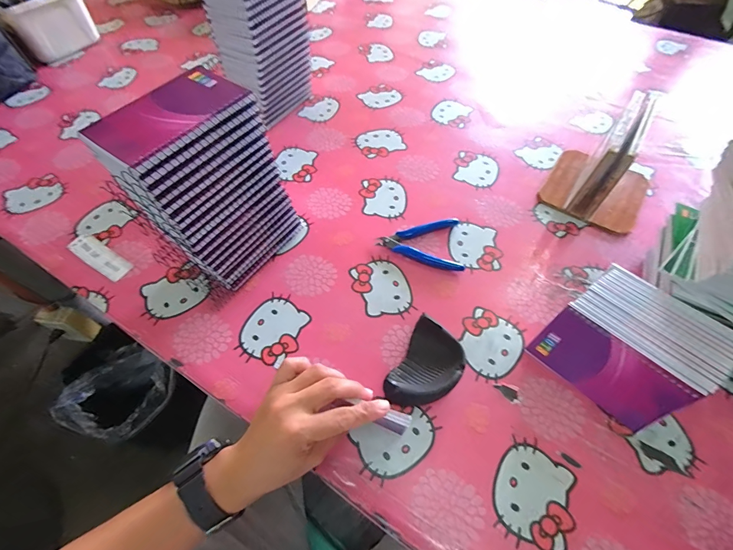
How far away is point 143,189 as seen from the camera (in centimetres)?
28.4

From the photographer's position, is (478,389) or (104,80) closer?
(478,389)

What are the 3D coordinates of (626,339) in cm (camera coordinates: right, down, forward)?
(25.3, 6.2, 33.3)

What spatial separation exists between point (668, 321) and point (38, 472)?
5.372 ft

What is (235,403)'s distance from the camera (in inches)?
14.72

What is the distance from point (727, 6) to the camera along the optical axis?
106.2cm

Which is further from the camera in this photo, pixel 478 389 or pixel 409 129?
pixel 409 129

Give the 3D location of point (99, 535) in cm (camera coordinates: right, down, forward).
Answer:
(-21.7, 21.2, 27.8)

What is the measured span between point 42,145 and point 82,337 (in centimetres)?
55.0

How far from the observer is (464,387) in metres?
0.381

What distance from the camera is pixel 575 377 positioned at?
378 mm

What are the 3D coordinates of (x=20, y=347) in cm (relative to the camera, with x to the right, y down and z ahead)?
(-128.2, 27.0, 126.9)

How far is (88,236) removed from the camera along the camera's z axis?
489 mm

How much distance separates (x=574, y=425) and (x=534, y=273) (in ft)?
0.615

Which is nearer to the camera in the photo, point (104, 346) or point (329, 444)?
point (329, 444)

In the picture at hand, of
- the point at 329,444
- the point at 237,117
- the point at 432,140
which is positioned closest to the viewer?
the point at 329,444

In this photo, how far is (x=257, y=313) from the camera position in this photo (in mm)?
427

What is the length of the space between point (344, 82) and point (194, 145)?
497 mm

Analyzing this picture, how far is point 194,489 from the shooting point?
0.273 metres

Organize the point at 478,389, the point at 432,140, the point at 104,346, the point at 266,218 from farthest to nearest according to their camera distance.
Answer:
1. the point at 104,346
2. the point at 432,140
3. the point at 266,218
4. the point at 478,389

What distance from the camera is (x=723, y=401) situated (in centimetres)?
36.8

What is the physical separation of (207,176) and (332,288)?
0.641 ft

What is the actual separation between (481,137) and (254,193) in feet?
1.405
